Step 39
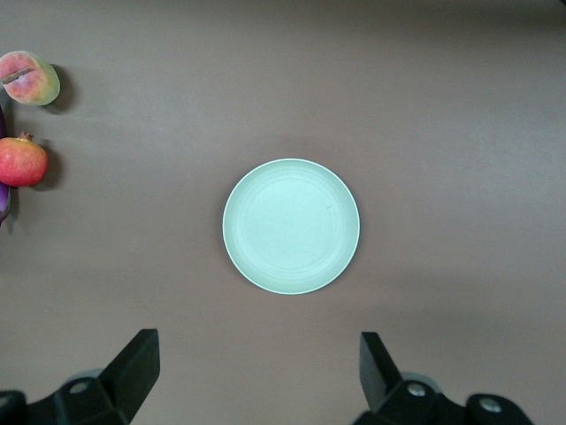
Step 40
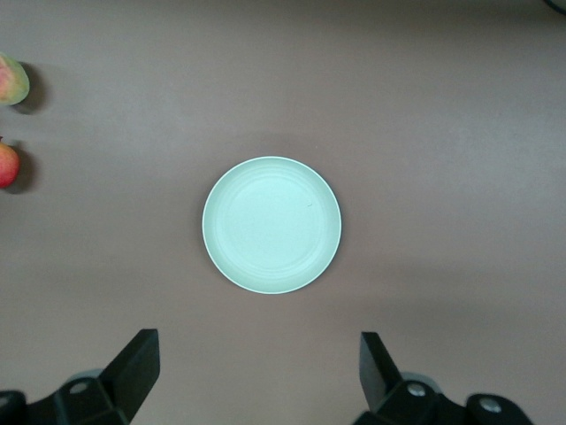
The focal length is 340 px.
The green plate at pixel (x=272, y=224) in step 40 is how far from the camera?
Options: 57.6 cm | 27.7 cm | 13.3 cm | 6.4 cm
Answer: 57.6 cm
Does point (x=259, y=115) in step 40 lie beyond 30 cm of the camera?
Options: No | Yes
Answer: Yes
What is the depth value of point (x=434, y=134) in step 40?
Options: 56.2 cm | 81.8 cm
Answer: 56.2 cm
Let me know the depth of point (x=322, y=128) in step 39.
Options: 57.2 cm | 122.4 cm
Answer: 57.2 cm
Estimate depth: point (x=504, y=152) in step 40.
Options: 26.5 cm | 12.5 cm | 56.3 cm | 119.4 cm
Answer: 56.3 cm
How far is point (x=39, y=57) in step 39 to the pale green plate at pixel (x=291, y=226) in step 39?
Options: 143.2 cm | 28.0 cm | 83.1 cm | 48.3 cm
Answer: 48.3 cm
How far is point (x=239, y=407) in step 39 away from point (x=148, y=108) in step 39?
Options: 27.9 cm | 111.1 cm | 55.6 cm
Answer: 55.6 cm
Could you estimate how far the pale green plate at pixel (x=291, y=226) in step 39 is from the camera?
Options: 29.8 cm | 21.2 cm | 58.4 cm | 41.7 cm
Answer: 58.4 cm
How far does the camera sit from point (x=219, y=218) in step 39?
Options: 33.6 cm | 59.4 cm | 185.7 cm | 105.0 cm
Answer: 59.4 cm
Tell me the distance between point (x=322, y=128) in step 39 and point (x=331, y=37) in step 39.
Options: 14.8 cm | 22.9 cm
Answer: 14.8 cm
